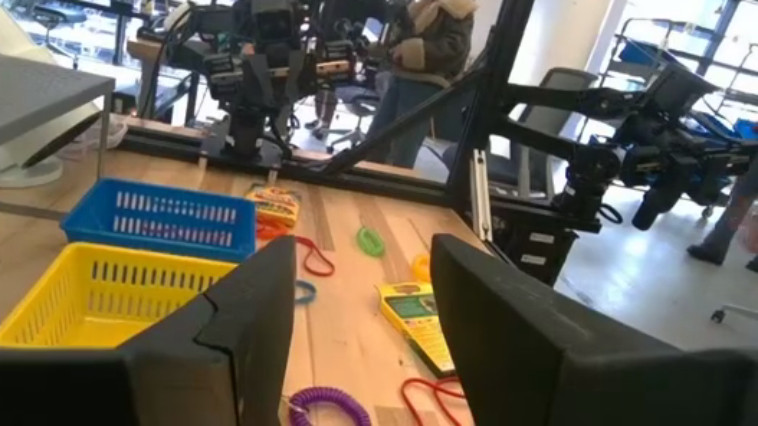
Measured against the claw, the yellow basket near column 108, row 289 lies left.
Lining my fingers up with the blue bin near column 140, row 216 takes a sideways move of 8 in left.
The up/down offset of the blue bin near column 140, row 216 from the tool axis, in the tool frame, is 6 in down.
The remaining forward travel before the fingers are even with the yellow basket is 8 in.
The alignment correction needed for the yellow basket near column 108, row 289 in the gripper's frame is 7 in left and 6 in down.
